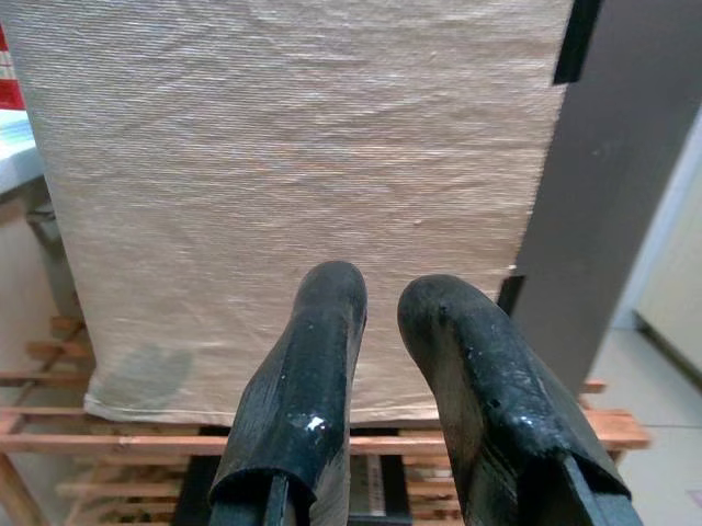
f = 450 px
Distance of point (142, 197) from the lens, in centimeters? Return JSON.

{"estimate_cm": 27.2}

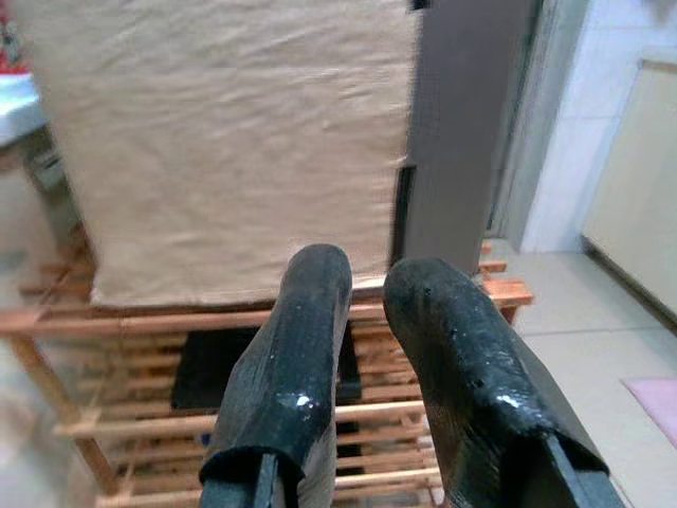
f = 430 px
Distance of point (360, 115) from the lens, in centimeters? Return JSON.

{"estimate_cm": 37.0}

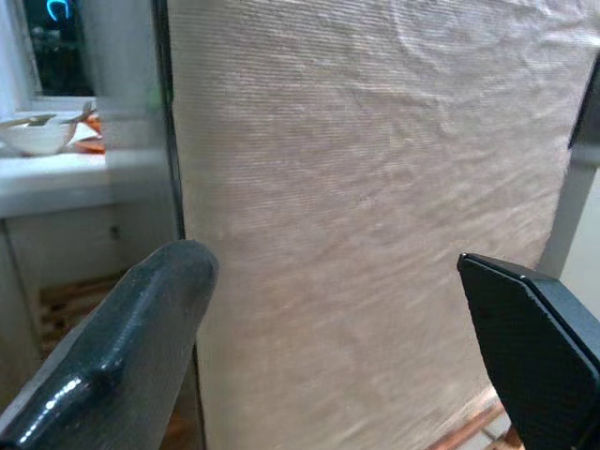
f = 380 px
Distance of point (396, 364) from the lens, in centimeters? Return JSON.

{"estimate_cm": 28.0}

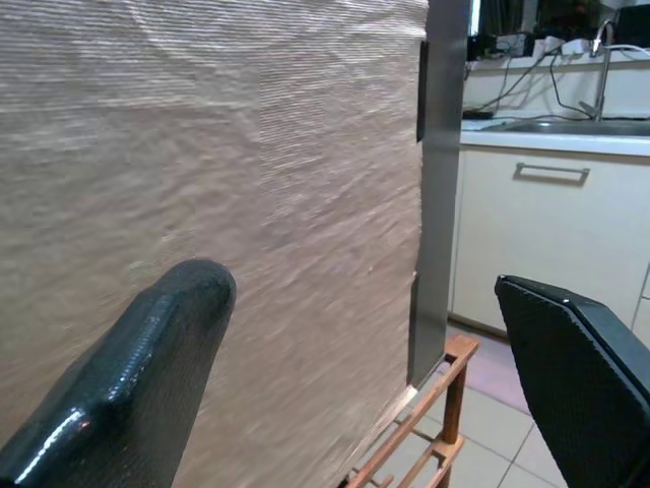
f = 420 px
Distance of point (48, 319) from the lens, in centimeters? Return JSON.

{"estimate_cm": 16.0}

